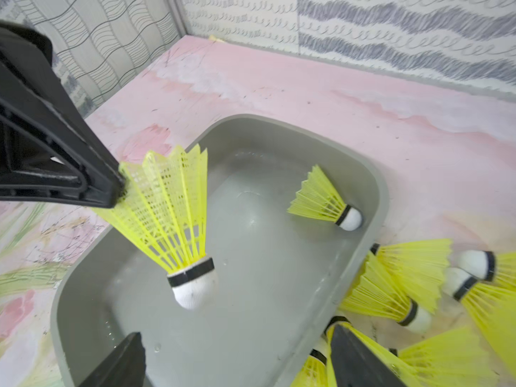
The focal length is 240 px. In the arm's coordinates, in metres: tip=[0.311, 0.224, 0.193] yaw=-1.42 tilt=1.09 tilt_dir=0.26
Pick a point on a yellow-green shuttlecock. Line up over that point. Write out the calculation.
Yellow-green shuttlecock: pixel (511, 332)
Spot straight below the gripper: (273, 370)
Offset right in the image ~ 0.183 m
Offset up in the image ~ 0.019 m
Image right, in the arm's axes = (cos(yaw), sin(yaw)) = (cos(-1.42), sin(-1.42)) = (0.150, -0.989)
Image up, in the arm's axes = (-sin(yaw), cos(yaw)) = (0.989, 0.150)
Move = offset right * image right + offset up * image up = 0.183 * (0.150, -0.989) + 0.019 * (0.989, 0.150) = (0.046, -0.178) m
Goal = tip + move = (0.311, 0.224) + (0.046, -0.178) = (0.357, 0.046) m
Length of the move = sqrt(0.046**2 + (-0.178)**2) = 0.184 m
Lined up to begin with (within 0.02 m)? 0.184 >= 0.02, so no
